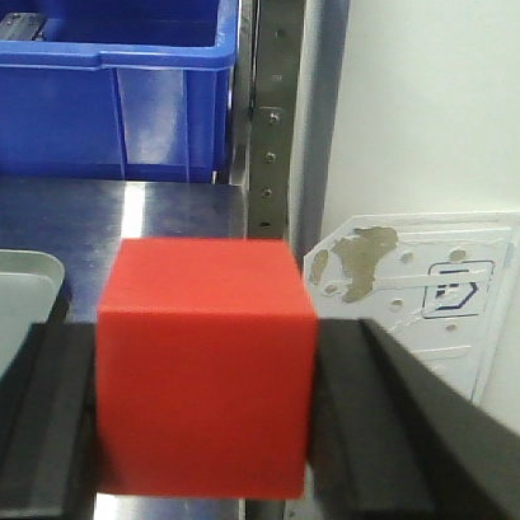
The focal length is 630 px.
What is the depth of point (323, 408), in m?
0.096
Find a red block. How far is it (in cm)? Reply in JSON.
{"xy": [207, 328], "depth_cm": 9.1}
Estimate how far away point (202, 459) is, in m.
0.101
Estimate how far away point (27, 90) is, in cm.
57.1
